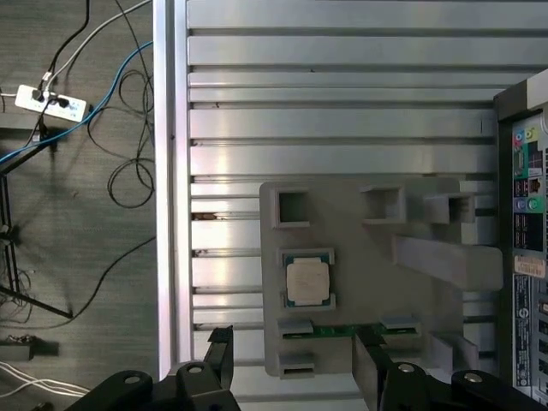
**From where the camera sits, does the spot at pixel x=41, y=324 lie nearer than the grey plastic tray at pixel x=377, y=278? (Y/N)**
N

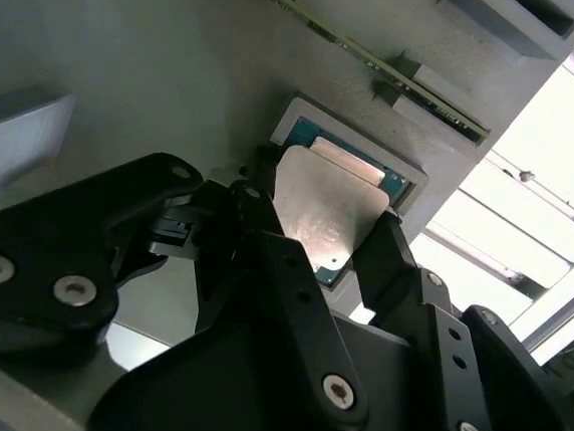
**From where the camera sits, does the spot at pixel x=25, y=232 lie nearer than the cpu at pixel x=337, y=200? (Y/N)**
Y

